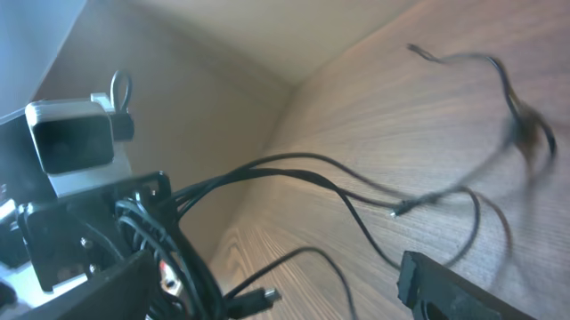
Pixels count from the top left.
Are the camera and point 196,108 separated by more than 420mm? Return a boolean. true
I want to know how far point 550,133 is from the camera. 219mm
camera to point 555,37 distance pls 251mm
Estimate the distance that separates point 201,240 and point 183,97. 512mm
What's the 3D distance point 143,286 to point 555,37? 356mm
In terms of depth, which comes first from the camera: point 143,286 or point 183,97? point 143,286
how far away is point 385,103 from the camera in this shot 453mm
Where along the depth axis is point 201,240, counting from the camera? 1029mm
